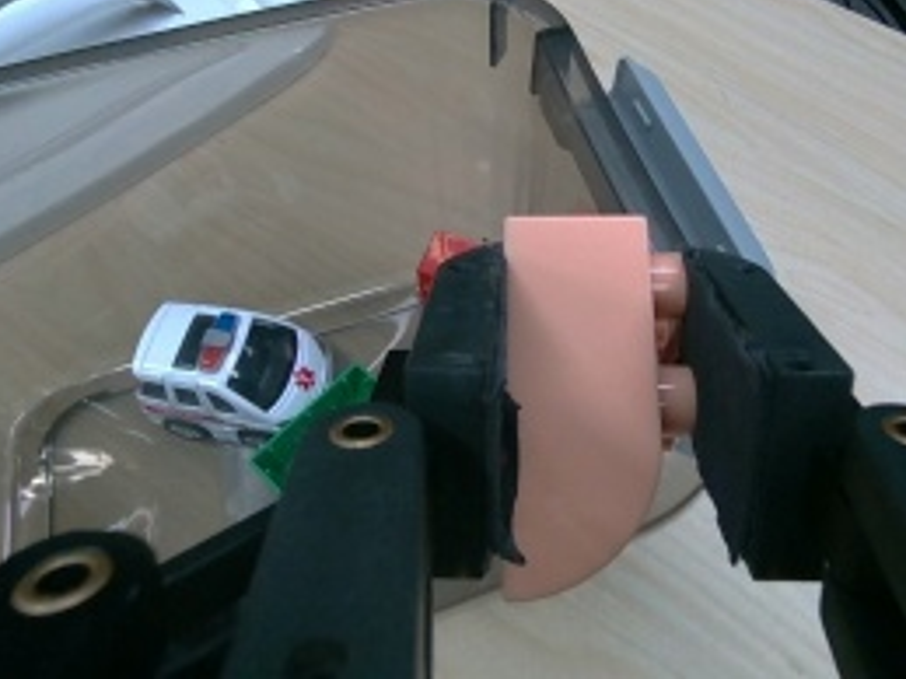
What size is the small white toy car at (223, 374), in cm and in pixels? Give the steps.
True span ≈ 6.2 cm
Edge pixels: (133, 364), (324, 386)
Span in the image = √((324 − 133)² + (386 − 364)²) = 192 px
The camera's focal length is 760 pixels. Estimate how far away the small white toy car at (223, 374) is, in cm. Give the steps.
Distance from the camera = focal length × true span ÷ span in the image = 760 × 6.2 ÷ 192 = 24.5 cm
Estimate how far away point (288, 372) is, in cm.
26.3
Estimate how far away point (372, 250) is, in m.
0.323
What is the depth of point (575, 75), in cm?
20.2
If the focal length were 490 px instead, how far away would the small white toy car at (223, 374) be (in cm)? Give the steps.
Distance from the camera = focal length × true span ÷ span in the image = 490 × 6.2 ÷ 192 = 15.8 cm
